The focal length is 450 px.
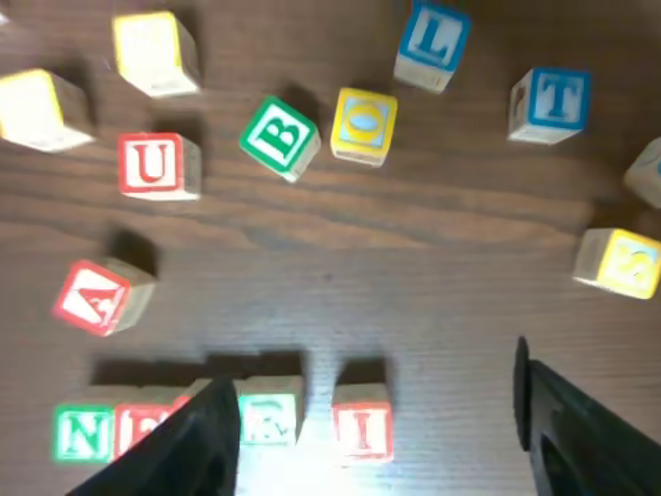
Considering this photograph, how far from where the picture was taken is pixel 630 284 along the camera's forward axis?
0.216 metres

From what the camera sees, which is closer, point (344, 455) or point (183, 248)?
point (344, 455)

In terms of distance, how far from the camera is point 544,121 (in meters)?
0.217

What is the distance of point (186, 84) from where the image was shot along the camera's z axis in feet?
0.808

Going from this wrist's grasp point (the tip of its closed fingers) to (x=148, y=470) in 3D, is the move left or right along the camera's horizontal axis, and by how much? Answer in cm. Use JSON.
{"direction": "left", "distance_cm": 3.3}

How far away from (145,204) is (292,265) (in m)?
0.090

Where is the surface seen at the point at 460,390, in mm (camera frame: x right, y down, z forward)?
(75, 82, 251)

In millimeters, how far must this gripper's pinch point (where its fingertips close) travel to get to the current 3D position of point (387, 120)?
162

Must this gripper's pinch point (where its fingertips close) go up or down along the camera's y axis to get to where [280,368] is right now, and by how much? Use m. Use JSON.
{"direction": "down", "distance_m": 0.034}

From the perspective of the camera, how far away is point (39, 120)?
0.232 m

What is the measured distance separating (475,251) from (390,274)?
51 mm

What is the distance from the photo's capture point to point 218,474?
8.9cm

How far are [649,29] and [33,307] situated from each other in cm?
38.8

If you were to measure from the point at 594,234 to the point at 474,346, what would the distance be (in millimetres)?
91

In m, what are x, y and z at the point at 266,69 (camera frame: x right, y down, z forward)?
(-0.036, -0.101, 0.256)

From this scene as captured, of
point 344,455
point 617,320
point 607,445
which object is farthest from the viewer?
point 617,320

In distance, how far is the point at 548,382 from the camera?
3.19 inches

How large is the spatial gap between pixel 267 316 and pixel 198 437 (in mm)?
178

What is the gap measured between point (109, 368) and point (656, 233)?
324 millimetres

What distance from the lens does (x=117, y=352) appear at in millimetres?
263

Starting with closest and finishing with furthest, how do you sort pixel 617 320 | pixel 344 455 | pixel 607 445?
pixel 607 445 < pixel 344 455 < pixel 617 320

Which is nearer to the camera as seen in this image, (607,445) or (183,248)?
(607,445)

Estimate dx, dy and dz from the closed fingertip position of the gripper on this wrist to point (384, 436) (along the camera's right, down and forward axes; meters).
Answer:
(0.020, 0.060, 0.129)

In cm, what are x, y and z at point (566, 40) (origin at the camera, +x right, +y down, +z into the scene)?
(13.6, -12.0, 24.5)

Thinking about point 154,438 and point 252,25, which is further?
point 252,25

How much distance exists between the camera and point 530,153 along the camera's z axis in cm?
24.7

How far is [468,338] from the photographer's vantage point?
0.251 m
